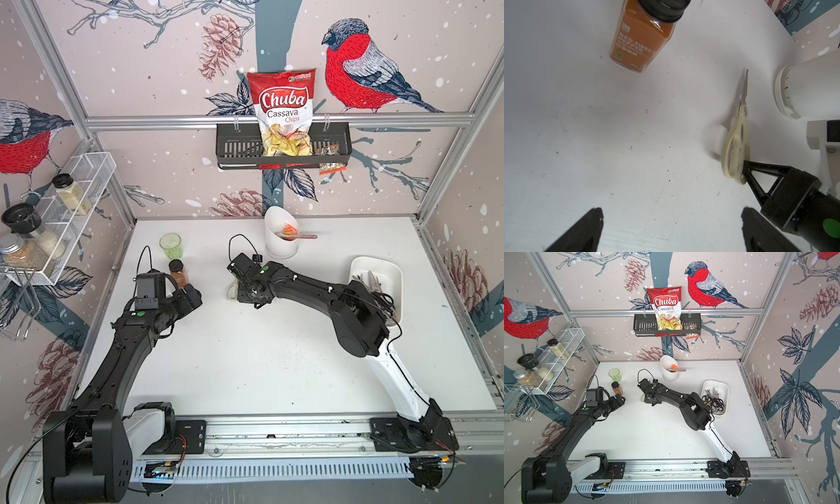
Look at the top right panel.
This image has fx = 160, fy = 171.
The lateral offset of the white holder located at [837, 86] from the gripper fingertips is 0.285 m right.
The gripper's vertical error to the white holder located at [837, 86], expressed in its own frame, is 0.025 m up.
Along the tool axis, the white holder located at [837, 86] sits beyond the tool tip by 0.206 m.
